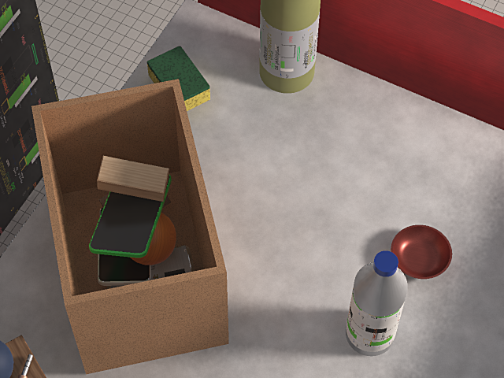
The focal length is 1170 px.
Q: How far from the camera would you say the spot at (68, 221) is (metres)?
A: approx. 1.72 meters
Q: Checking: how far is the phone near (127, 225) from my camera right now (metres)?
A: approx. 1.55 meters
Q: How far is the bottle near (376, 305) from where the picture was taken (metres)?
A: approx. 1.49 meters
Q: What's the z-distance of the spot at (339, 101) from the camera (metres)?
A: approx. 1.84 meters
